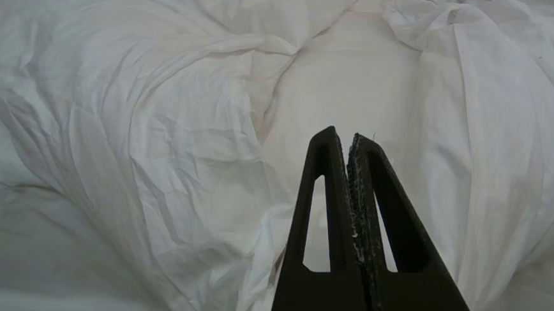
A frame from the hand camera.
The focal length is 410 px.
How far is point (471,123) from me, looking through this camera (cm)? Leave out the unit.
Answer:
30.3
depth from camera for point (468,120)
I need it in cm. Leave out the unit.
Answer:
30.4
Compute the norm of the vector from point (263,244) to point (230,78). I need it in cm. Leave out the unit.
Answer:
14.7
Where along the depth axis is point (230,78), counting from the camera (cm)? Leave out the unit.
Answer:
37.0
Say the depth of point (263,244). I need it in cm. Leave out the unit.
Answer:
32.9
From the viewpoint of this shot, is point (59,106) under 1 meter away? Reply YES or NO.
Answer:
YES
